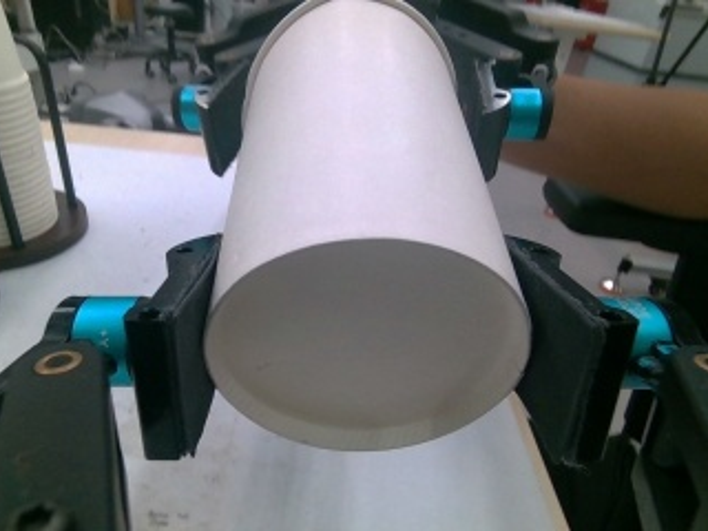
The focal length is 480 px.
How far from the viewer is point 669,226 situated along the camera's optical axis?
1.186 feet

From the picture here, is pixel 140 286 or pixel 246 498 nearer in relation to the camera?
pixel 246 498

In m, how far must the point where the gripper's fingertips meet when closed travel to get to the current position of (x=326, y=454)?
0.134

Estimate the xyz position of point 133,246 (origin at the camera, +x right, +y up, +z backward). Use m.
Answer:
(-0.162, 0.014, -0.341)

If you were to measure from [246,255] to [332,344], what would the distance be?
21 mm

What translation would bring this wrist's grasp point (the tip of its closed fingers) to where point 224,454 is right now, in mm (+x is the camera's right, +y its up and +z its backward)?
(-58, -78, -98)

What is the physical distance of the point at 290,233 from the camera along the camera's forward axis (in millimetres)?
74

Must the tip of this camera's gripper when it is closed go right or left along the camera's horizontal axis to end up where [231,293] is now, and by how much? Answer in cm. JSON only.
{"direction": "left", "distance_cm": 2.0}

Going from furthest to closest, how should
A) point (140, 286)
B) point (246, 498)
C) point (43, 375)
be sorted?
point (140, 286) > point (246, 498) > point (43, 375)

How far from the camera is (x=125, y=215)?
376 millimetres

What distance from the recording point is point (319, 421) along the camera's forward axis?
0.093m

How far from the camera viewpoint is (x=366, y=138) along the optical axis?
8.6 centimetres

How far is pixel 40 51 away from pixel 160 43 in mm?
3655

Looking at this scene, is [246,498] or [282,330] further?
[246,498]

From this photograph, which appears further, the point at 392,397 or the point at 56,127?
the point at 56,127

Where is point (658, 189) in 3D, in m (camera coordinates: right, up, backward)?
(0.202, 0.051, -0.336)

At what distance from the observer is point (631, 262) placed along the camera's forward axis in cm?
151.5

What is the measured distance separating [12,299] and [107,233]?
0.091 m

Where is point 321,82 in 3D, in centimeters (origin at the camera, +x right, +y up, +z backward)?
(-0.7, 3.8, -9.9)

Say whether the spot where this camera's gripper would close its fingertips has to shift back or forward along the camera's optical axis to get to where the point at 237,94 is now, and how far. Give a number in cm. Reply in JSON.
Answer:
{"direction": "forward", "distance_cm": 5.3}

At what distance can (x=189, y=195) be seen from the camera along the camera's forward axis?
42.1 cm

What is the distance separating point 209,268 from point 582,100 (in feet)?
0.976

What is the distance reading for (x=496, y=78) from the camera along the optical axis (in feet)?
0.531

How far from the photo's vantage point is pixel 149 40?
345.5 cm

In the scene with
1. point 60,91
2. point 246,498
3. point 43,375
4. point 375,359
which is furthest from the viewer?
point 60,91

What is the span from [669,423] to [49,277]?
33.2 cm

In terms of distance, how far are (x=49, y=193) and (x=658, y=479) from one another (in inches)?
14.50
